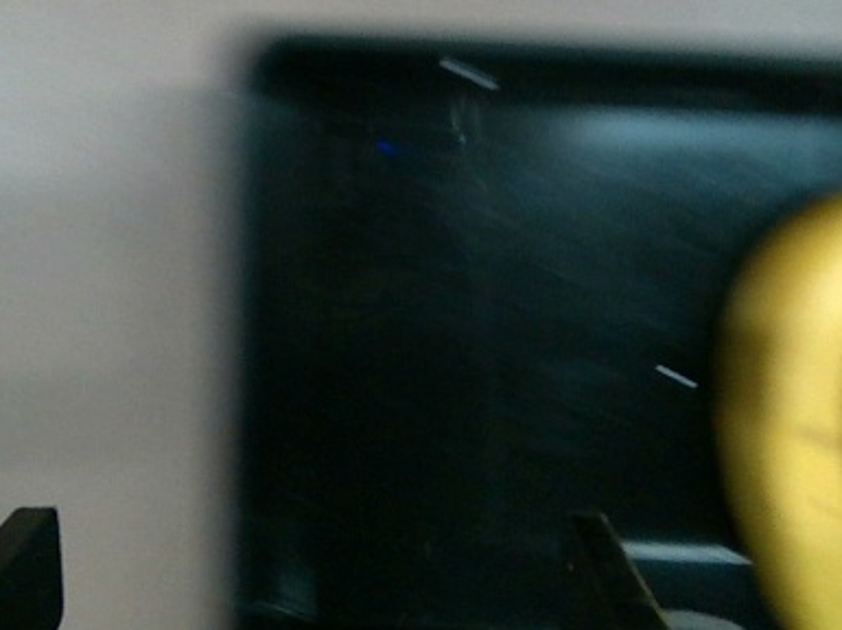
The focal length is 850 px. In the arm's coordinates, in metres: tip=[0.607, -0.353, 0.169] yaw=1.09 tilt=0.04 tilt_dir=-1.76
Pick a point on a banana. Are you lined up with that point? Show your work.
Banana: pixel (814, 425)
Where the gripper would land: (354, 353)
Error right in the picture ≈ 0.160 m
Error up in the picture ≈ -0.018 m
Picture right, in the arm's axes = (cos(yaw), sin(yaw)) = (cos(1.09), sin(1.09)) = (0.462, 0.887)
Picture up, in the arm's axes = (-sin(yaw), cos(yaw)) = (-0.887, 0.462)
Move = error right × picture right + error up × picture up = 0.160 × (0.462, 0.887) + (-0.018) × (-0.887, 0.462) = (0.090, 0.134) m
Goal = tip + move = (0.607, -0.353) + (0.090, 0.134) = (0.697, -0.219) m
Length of the move = √(0.090² + 0.134²) = 0.161 m
Lined up (within 0.02 m)? 0.161 ≥ 0.02, so no
